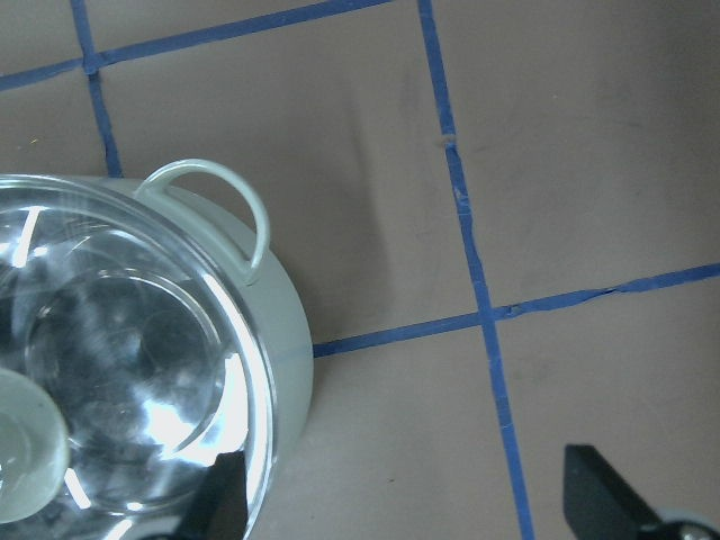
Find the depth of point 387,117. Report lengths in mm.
368 mm
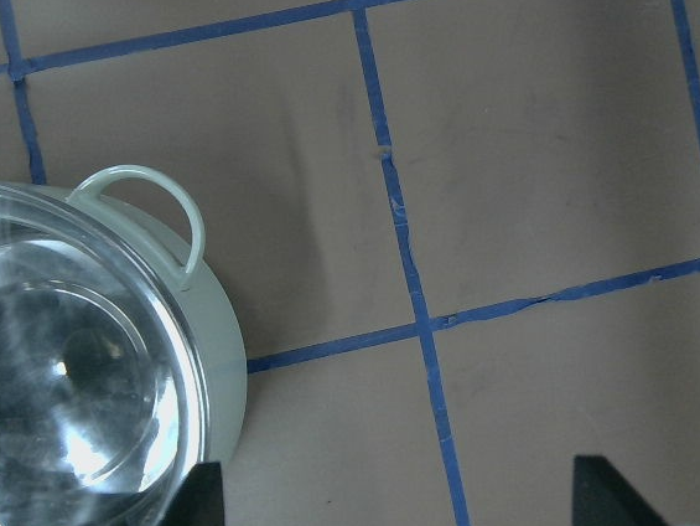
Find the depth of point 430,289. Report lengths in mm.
413 mm
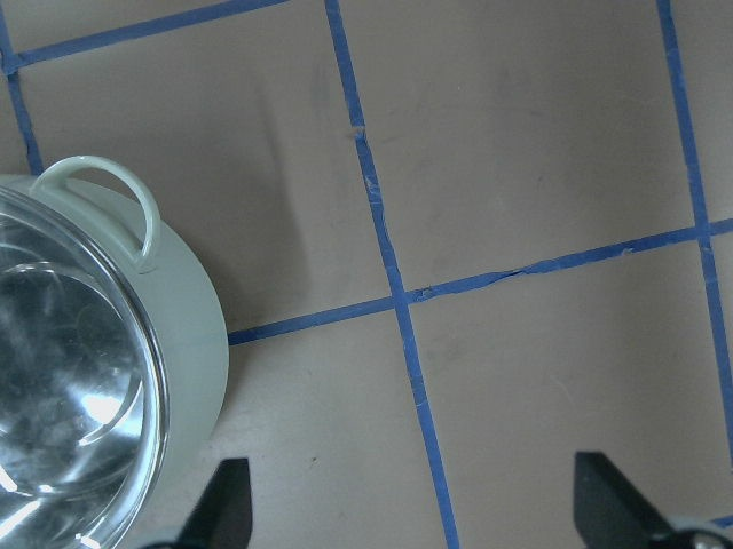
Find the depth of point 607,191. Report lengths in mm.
394 mm
